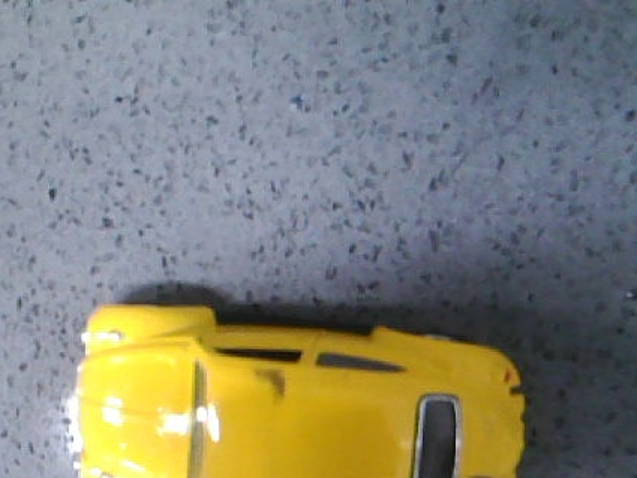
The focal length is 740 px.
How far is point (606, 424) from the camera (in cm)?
17.4
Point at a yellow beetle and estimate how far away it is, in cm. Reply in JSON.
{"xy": [321, 430], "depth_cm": 15.2}
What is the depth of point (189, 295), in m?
0.19
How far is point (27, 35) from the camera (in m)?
0.19
